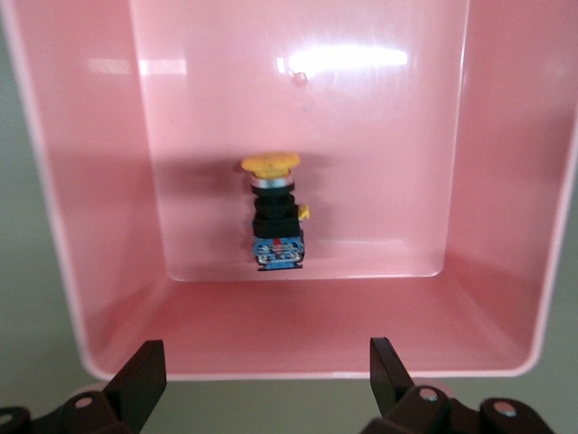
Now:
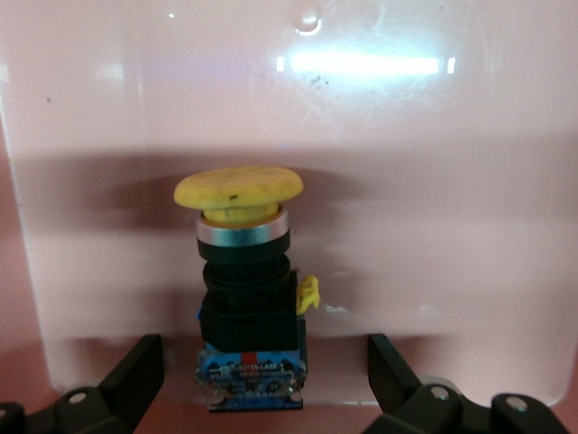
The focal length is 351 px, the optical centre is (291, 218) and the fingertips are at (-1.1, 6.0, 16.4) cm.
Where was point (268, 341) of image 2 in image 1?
[285, 232]
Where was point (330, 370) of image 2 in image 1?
[316, 255]
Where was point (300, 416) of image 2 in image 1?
[301, 275]
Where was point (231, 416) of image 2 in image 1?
[269, 273]
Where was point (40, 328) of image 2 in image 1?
[162, 242]
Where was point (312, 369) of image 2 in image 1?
[307, 253]
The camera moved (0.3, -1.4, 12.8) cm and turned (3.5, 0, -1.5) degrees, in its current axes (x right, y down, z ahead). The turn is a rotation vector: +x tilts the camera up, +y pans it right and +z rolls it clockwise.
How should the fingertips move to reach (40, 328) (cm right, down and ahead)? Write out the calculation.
Match in image 1: (162, 242)
Lens distortion: small
With the camera's turn undone = (162, 242) rotated by (-3.5, 0, 1.5) degrees = (160, 260)
Parallax in x = 160 - 40 = 120 px
Pixels from centre = 160 - 291 = -131 px
Depth = (focal length · move right - pixels from centre · move ahead) / parallax = (351 · 0.3 - (-131) · 12.8) / 120 = (105.3 - (-1676.8)) / 120 = 1782.1 / 120 = 14.9 cm
Right of the camera = (x - centre x) · depth / focal length = (40 - 291) · 14.9 / 351 = -10.7 cm
Down from the camera = (y - centre y) · depth / focal length = (328 - 218) · 14.9 / 351 = 4.7 cm
Offset = (right, down, depth) - fingertips = (-10.7, 4.7, 14.9) - (-1.1, 6.0, 16.4) = (-9.6, -1.3, -1.5) cm
Between the fingers? no
